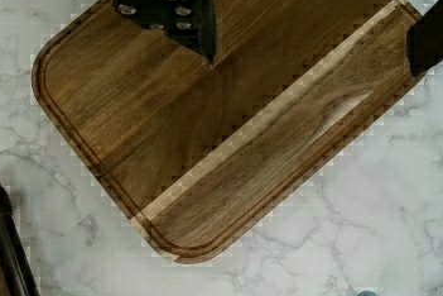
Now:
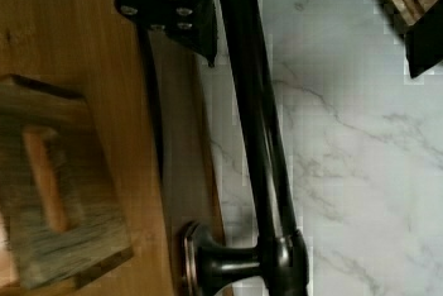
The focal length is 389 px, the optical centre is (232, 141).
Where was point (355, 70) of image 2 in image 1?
[134, 277]
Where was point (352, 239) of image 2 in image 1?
out of view
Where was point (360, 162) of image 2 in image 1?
out of view
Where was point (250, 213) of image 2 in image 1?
out of view
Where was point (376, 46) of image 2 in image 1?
[144, 257]
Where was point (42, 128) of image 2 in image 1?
out of view
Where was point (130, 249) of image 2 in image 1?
out of view
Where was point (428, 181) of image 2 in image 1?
out of view
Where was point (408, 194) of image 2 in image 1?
out of view
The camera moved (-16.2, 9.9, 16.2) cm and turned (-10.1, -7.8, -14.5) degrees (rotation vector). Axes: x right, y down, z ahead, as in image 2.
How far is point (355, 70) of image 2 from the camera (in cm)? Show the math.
In image 1: (134, 277)
Lens distortion: small
Without the rotation = (134, 277) rotated by (10.1, 7.8, 14.5) degrees = (171, 182)
Disparity in x = 171 − 355 = -184 px
Pixels from centre = 171 − 232 = -61 px
Depth = (focal length × move right − pixels from centre × move ahead) ÷ disparity = (389 × (-16.2) − (-61) × 16.2) ÷ (-184) = (-6301.8 − (-988.2)) ÷ (-184) = -5313.6 ÷ (-184) = 28.9 cm
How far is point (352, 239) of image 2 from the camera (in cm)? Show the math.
In image 1: out of view, so can't triangulate
Estimated depth ≈ 28.5 cm
